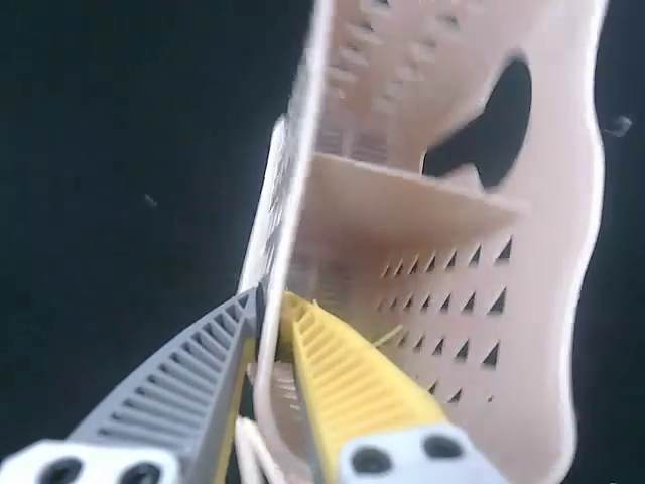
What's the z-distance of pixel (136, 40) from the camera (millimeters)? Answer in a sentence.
In this image, the depth of pixel (136, 40) is roughly 300 millimeters.
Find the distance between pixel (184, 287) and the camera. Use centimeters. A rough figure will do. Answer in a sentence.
From where the picture was taken, pixel (184, 287) is about 26 centimeters away.
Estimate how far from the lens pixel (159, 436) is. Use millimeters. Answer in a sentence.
Pixel (159, 436) sits 82 millimeters from the camera.
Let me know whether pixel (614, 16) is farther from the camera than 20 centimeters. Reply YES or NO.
YES
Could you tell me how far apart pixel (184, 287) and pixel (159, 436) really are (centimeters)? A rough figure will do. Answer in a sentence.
Pixel (184, 287) and pixel (159, 436) are 18 centimeters apart.
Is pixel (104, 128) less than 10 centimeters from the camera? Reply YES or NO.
NO
